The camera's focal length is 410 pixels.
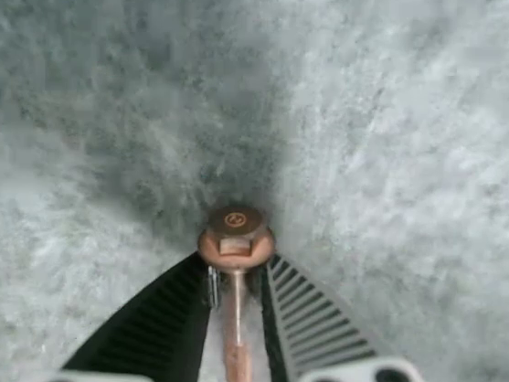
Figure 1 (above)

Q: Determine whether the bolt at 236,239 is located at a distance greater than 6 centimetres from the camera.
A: Yep.
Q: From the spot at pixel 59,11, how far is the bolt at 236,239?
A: ~6.4 centimetres.
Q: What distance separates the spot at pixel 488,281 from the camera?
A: ~12.5 centimetres.
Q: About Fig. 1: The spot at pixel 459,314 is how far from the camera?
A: ~13.2 centimetres.
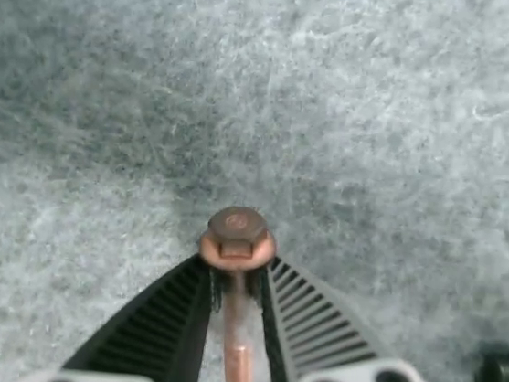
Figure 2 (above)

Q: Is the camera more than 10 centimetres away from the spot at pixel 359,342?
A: Nope.
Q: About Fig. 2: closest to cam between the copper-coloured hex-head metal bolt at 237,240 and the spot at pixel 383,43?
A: The copper-coloured hex-head metal bolt at 237,240.
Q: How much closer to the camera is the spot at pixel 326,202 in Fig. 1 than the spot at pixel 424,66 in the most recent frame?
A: 4.1 centimetres.
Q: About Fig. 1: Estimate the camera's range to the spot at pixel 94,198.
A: ~11.1 centimetres.
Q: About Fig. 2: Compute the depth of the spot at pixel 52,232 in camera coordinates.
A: ~15.2 centimetres.
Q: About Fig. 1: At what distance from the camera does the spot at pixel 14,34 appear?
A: ~9.2 centimetres.
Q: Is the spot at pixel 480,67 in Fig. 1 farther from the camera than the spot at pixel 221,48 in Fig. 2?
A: Nope.
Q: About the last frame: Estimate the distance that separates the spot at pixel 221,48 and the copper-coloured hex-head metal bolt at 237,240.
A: ~7.8 centimetres.
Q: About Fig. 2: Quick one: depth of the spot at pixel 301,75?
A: ~15.3 centimetres.
